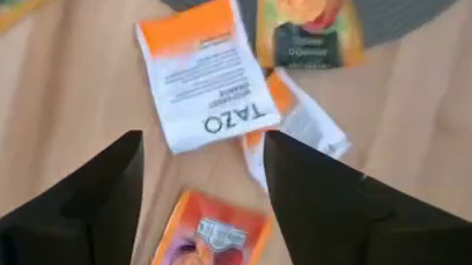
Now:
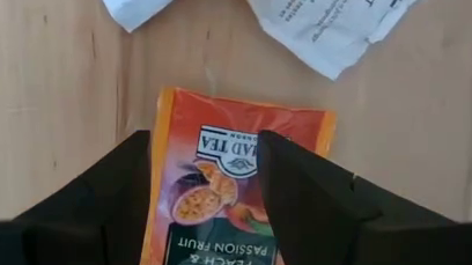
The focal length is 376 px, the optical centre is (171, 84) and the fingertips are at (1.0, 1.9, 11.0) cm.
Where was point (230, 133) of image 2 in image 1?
[217, 224]
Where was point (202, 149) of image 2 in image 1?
[199, 231]
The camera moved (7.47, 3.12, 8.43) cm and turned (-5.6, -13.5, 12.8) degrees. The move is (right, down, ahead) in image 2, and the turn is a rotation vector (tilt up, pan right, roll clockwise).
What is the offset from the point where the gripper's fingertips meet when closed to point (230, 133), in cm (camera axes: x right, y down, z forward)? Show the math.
Same point in image 1: (217, 224)
Lens distortion: small
Corrected for the turn = (217, 224) rotated by (5.6, 13.5, -12.8) degrees = (336, 167)
Parallax in x = 336 − 230 = 106 px
Pixels from centre = 336 − 171 = 165 px
Depth = (focal length × move right − pixels from centre × move ahead) ÷ parallax = (376 × 7.47 − 165 × 8.43) ÷ 106 = (2808.72 − 1390.95) ÷ 106 = 1417.77 ÷ 106 = 13.4 cm
Right of the camera = (x − centre x) × depth ÷ focal length = (230 − 171) × 13.4 ÷ 376 = 2.1 cm
Down from the camera = (y − centre y) × depth ÷ focal length = (133 − 84) × 13.4 ÷ 376 = 1.7 cm
Offset = (right, down, depth) − fingertips = (2.1, 1.7, 13.4) − (1.0, 1.9, 11.0) = (1.1, -0.2, 2.4) cm
Would closing now pinch that exact spot? no
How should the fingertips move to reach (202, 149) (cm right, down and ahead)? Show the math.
Same point in image 1: (199, 231)
Lens distortion: small
Corrected for the turn = (199, 231) rotated by (5.6, 13.5, -12.8) degrees = (318, 177)
Parallax in x = 318 − 202 = 116 px
Pixels from centre = 318 − 171 = 147 px
Depth = (focal length × move right − pixels from centre × move ahead) ÷ parallax = (376 × 7.47 − 147 × 8.43) ÷ 116 = (2808.72 − 1239.21) ÷ 116 = 1569.51 ÷ 116 = 13.5 cm
Right of the camera = (x − centre x) × depth ÷ focal length = (202 − 171) × 13.5 ÷ 376 = 1.1 cm
Down from the camera = (y − centre y) × depth ÷ focal length = (149 − 84) × 13.5 ÷ 376 = 2.3 cm
Offset = (right, down, depth) − fingertips = (1.1, 2.3, 13.5) − (1.0, 1.9, 11.0) = (0.1, 0.4, 2.5) cm
Would closing now pinch that exact spot? no
